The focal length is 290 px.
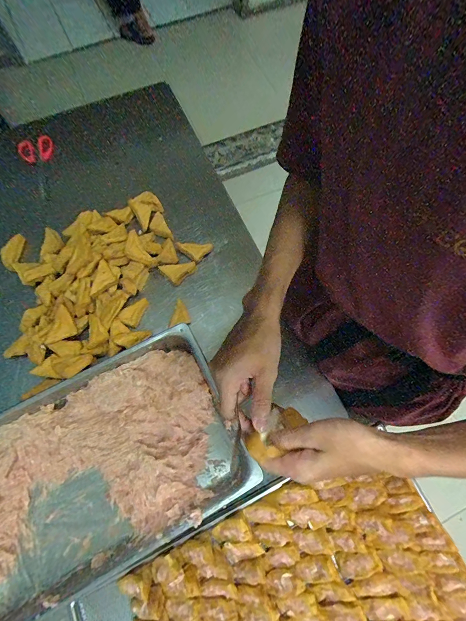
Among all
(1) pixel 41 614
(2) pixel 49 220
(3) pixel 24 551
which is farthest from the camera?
(2) pixel 49 220

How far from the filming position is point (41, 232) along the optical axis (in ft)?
2.580

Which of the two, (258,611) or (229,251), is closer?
(258,611)

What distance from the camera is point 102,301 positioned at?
63.1 centimetres

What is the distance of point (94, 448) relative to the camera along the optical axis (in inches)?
21.59

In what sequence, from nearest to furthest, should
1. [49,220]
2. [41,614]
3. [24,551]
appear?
[41,614] < [24,551] < [49,220]

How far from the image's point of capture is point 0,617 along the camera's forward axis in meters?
0.485

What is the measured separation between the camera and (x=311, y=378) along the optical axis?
2.051 ft

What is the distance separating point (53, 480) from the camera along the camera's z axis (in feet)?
1.855

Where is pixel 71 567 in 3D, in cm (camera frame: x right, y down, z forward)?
(-28.3, 44.9, 51.3)

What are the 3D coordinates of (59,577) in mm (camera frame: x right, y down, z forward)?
(-302, 464, 510)

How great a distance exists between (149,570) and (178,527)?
0.104m

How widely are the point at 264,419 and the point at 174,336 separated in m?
0.313

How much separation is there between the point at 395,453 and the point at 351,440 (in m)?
0.041

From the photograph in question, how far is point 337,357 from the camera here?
1.673 feet

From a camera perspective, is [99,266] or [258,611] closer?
[258,611]

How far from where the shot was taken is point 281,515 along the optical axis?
1.623 feet

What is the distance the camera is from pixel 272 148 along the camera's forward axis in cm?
195.6

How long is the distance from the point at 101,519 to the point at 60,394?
0.245 m

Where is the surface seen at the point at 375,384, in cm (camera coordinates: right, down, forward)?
(23.0, 12.0, 47.5)

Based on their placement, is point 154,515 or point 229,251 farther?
point 229,251

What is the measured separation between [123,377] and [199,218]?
1.439 feet

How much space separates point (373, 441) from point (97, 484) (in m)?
0.526
